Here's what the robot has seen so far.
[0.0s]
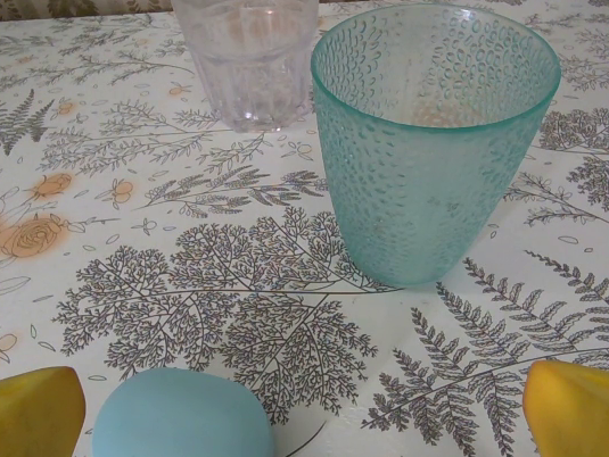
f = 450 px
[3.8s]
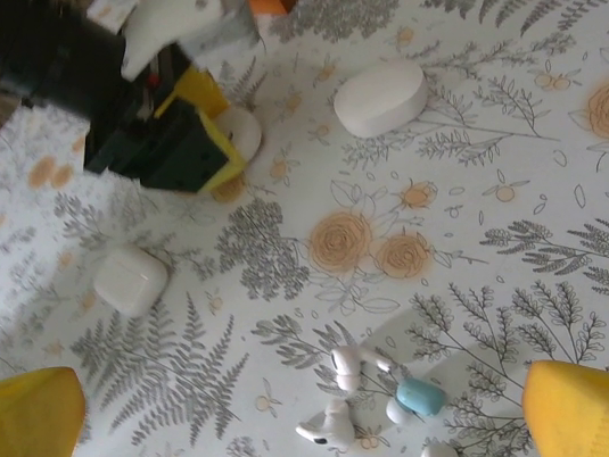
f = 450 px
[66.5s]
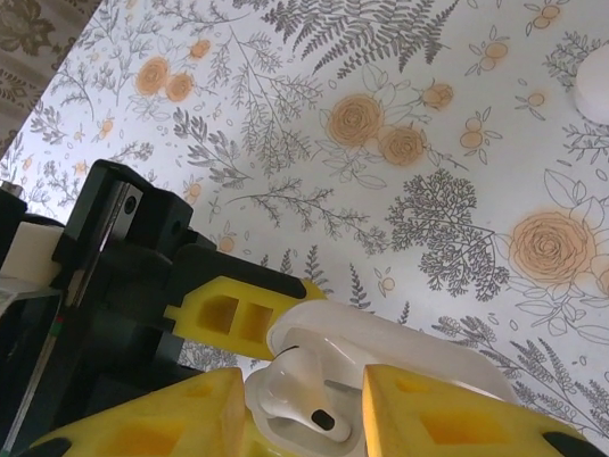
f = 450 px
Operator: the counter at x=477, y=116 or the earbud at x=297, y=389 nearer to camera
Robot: The earbud.
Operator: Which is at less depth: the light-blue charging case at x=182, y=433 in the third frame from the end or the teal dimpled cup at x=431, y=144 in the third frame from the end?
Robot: The teal dimpled cup.
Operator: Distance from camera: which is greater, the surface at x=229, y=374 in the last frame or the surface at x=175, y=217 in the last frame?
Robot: The surface at x=175, y=217 in the last frame.
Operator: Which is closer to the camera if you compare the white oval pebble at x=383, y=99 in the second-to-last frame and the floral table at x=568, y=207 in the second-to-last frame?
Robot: The floral table.
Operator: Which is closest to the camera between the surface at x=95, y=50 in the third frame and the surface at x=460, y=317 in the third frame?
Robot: The surface at x=460, y=317 in the third frame.
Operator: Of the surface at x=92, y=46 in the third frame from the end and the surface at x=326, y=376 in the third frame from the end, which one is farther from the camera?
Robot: The surface at x=92, y=46 in the third frame from the end.
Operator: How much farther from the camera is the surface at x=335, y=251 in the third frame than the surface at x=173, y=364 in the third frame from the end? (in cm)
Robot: 11.2 cm.
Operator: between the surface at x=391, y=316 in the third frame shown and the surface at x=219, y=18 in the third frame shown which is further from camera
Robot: The surface at x=219, y=18 in the third frame shown.
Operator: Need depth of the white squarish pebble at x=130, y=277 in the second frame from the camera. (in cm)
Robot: 31.3 cm.
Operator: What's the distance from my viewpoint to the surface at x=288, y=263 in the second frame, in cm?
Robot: 28.5 cm.
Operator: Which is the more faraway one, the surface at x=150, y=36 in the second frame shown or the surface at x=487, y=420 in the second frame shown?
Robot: The surface at x=150, y=36 in the second frame shown.
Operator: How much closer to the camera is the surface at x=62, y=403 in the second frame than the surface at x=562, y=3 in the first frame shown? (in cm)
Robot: 27.7 cm.
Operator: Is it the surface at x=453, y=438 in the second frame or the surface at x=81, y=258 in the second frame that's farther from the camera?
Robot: The surface at x=81, y=258 in the second frame.
